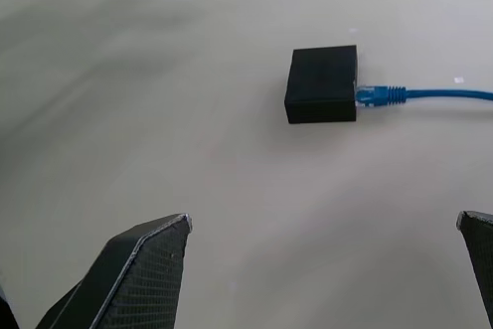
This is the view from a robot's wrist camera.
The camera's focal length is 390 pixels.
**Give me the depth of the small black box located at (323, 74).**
23.2 centimeters from the camera.

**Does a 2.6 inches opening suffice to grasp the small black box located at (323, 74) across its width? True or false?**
True

